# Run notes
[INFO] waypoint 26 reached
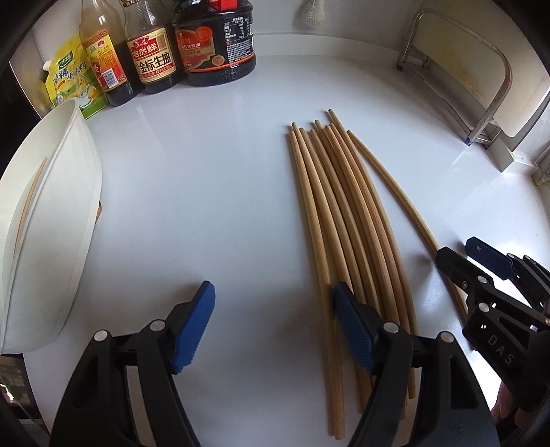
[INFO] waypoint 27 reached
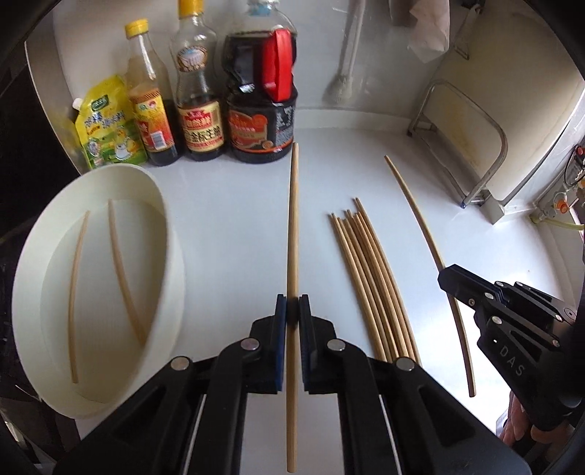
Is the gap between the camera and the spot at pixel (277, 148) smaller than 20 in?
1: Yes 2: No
1
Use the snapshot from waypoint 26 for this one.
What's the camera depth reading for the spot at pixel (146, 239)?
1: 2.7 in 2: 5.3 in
2
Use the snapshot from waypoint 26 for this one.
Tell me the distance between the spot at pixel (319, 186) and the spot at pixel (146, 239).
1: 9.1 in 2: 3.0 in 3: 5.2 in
3
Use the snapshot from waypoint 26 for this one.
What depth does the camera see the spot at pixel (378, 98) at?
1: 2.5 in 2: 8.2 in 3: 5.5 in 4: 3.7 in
2
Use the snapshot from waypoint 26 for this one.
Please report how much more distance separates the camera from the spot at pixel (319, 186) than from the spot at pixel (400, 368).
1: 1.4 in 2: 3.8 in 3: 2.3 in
2
